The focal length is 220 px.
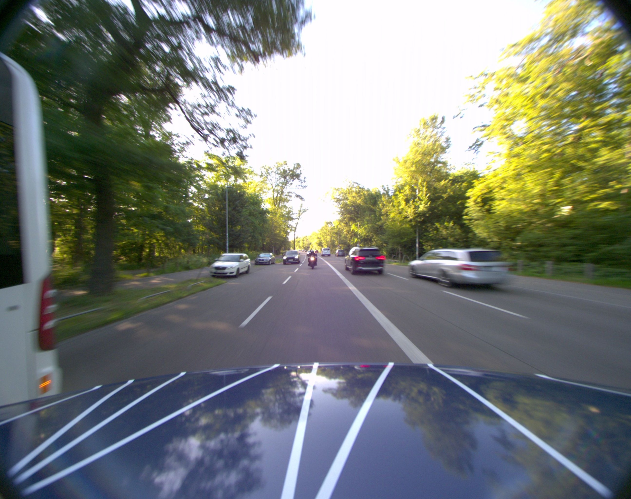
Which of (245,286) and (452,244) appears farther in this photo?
(452,244)

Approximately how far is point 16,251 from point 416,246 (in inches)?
1130

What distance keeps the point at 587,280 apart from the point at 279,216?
2158 inches

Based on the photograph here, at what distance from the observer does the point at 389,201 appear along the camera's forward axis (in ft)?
85.8

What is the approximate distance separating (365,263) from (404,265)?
35.3ft

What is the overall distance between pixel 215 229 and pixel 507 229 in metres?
29.3

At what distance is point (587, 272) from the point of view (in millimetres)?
9758

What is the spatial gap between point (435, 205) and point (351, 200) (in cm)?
4529

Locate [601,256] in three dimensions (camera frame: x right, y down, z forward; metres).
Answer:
(13.27, 0.22, 10.33)

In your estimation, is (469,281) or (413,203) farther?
(413,203)

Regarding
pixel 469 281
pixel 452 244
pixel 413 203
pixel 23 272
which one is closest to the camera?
pixel 23 272

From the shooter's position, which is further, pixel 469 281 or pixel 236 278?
pixel 236 278

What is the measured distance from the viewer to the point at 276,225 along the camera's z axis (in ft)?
187

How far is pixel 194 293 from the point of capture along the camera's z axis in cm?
896

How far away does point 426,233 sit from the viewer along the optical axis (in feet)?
74.7

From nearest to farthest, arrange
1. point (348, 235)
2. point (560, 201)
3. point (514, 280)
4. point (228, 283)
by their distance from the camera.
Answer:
point (514, 280), point (228, 283), point (560, 201), point (348, 235)

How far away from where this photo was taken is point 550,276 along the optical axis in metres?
5.91

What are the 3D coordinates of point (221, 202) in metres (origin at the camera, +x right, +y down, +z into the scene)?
(-11.73, -6.05, 27.19)

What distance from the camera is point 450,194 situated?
22793 millimetres

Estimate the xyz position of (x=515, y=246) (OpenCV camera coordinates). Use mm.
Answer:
(14611, -417, 16332)

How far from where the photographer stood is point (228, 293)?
9307mm

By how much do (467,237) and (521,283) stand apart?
59.6ft

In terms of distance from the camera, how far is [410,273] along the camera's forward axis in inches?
556
